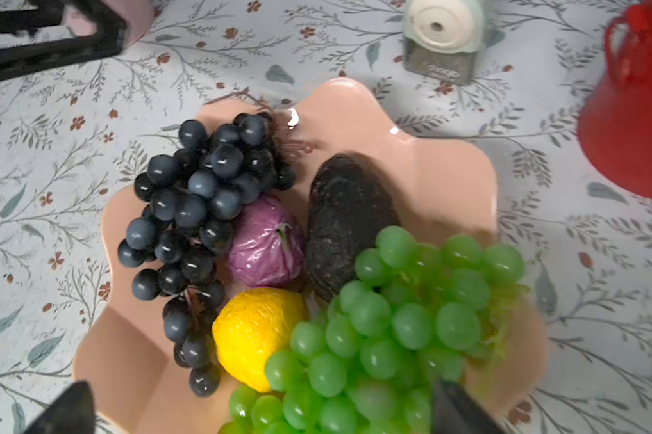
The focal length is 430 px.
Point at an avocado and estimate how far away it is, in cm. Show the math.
Position in the image: (349, 198)
Opposite edges: (304, 262), (375, 175)
Size in pixels = sqrt((375 - 304)^2 + (262 - 175)^2) = 112 px
Real size: about 6.6 cm
Depth = focal length * real size / size in pixels = 430 * 6.6 / 112 = 25.3 cm
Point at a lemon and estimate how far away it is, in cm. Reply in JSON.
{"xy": [251, 331], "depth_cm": 23.8}
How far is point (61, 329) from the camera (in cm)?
32.6
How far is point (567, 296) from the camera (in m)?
0.259
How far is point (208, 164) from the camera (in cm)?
25.9
